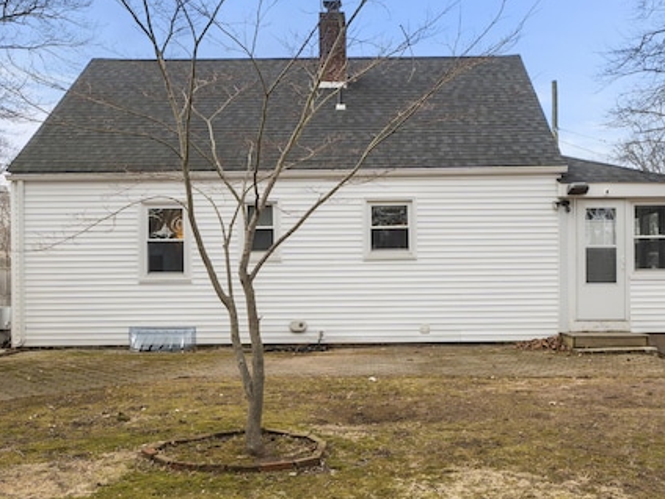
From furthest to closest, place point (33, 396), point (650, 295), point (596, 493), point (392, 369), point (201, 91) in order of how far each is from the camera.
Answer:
point (201, 91) > point (650, 295) > point (392, 369) > point (33, 396) > point (596, 493)

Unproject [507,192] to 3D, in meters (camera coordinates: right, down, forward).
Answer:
(3.22, -1.05, 12.85)

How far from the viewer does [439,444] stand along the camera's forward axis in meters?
5.59

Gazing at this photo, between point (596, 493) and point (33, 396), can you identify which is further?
point (33, 396)

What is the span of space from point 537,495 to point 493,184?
919 cm

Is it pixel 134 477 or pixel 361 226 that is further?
pixel 361 226

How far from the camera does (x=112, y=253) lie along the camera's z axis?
13.2 metres

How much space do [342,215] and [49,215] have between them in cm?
541

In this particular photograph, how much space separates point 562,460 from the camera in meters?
5.08

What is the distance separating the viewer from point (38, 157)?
13526 mm

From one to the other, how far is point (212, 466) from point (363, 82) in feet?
39.5

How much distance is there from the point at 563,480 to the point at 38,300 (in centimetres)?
1120

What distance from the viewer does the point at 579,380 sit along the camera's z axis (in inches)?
354

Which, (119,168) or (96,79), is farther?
(96,79)

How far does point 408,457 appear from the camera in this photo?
5.21 metres

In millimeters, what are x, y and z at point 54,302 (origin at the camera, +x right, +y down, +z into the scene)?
(-5138, 976, 13313)

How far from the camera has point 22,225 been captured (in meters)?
13.3

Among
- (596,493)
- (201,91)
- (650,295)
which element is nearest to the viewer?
(596,493)

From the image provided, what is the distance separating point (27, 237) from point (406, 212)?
7.01m

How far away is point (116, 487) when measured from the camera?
4.54m

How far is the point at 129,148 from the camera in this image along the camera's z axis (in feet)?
44.9

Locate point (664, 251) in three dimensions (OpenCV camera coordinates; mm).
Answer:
(5910, 40, 12304)

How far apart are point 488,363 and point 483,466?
5860 millimetres
